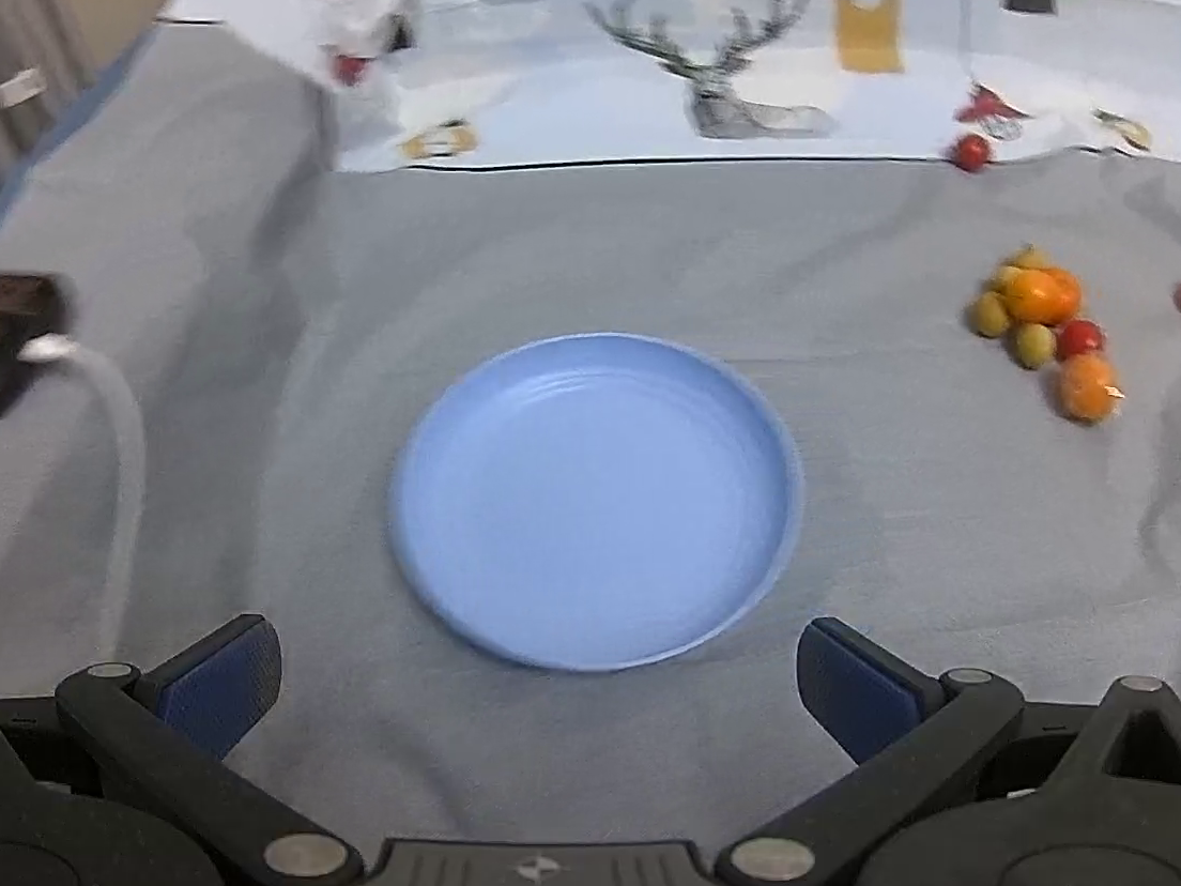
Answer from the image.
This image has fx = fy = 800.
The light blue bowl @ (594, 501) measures 199 millimetres across.
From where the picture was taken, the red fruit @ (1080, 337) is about 408 millimetres away.
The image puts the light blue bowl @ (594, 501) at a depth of 397 millimetres.
